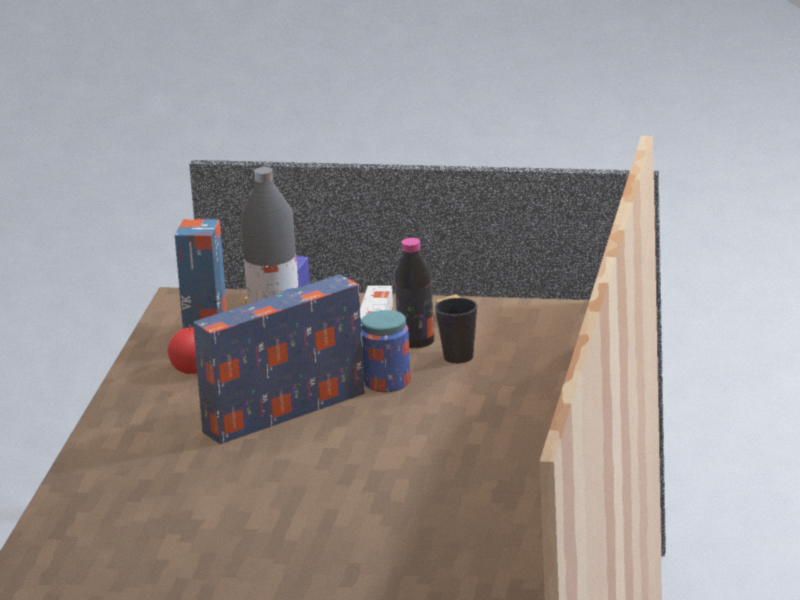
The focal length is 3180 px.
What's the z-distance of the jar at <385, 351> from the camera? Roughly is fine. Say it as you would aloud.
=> Five hundred twenty centimetres.
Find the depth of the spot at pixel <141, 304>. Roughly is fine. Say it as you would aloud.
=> Seven hundred twenty-three centimetres.
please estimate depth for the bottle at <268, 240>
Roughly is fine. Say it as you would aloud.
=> Five hundred thirty-three centimetres.
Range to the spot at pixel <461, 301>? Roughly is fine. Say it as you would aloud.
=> Five hundred thirty-four centimetres.
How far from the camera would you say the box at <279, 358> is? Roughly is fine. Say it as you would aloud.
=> Five hundred eleven centimetres.
